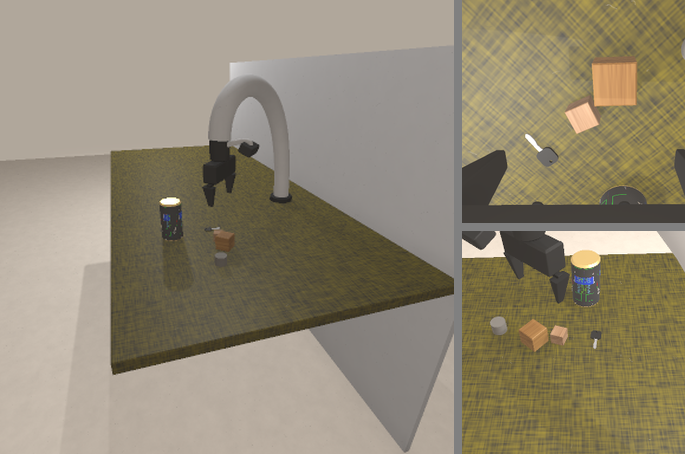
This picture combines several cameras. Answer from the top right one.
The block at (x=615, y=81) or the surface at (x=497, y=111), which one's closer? the block at (x=615, y=81)
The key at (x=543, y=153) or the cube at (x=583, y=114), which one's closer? the cube
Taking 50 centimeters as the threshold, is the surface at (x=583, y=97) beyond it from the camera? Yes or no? no
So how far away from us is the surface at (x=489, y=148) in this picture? 34.7 centimeters
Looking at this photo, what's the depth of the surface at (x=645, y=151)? 31.4 centimeters
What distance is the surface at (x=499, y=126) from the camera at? 33.4 centimeters
